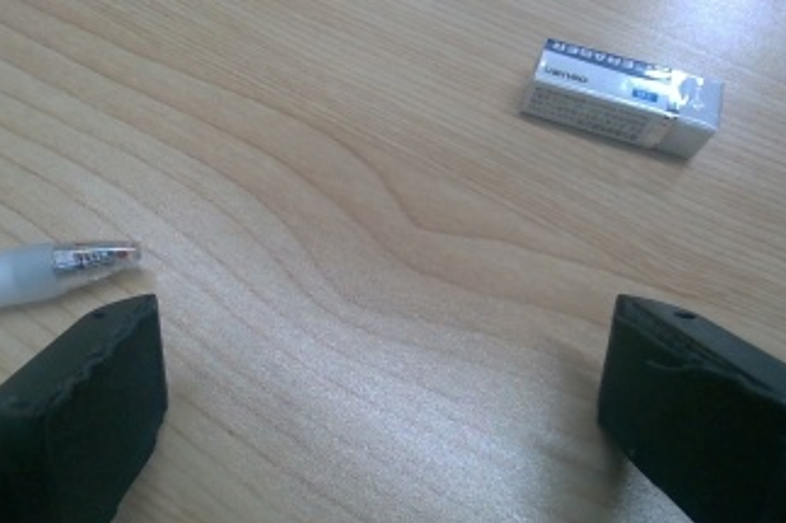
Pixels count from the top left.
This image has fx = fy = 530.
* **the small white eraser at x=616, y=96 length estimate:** 4.3 centimeters.
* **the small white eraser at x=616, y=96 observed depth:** 12.5 centimeters.
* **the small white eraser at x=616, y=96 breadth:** 1.9 centimeters.
